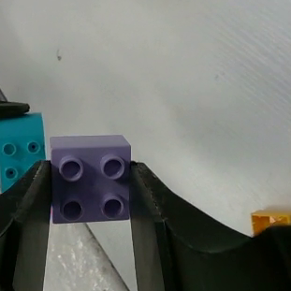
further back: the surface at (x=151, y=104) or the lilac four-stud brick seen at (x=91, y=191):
surface at (x=151, y=104)
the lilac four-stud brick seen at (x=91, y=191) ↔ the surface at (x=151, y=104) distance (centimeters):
28.0
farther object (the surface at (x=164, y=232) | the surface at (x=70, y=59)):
surface at (x=70, y=59)
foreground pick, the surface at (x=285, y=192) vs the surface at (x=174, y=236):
surface at (x=174, y=236)
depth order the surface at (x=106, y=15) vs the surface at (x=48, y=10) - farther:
surface at (x=48, y=10)
